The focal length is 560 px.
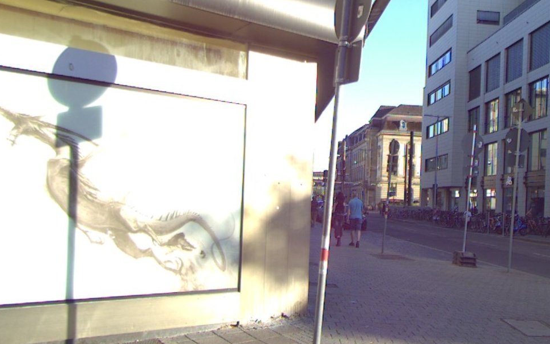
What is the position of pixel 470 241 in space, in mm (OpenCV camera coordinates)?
(8290, 2809, 22895)

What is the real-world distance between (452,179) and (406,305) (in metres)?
60.3

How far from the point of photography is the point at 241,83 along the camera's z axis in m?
6.02

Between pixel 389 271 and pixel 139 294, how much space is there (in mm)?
6756

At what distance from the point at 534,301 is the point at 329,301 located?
11.9ft

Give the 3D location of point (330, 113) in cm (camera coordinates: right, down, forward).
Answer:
(45, -44, 444)

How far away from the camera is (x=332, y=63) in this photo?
178 inches

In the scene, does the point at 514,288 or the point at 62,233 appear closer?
the point at 62,233

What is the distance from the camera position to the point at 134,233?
18.1 feet

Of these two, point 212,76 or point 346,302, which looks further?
point 346,302

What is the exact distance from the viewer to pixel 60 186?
516 centimetres

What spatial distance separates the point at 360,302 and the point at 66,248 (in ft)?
13.0

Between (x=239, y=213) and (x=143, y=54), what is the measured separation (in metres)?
2.00

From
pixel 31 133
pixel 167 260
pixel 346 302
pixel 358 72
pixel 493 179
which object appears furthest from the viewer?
pixel 493 179

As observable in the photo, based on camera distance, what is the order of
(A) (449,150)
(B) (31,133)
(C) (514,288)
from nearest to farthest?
(B) (31,133) < (C) (514,288) < (A) (449,150)

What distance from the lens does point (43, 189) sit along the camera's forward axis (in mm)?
5088

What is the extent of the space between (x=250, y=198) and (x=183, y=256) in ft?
3.16

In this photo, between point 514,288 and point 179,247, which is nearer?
point 179,247

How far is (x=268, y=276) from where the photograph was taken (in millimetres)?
6268

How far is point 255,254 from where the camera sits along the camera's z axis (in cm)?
617

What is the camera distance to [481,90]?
196ft

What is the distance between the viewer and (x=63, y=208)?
5143 millimetres

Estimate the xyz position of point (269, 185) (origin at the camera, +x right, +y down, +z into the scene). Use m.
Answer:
(-0.06, 0.15, 6.25)
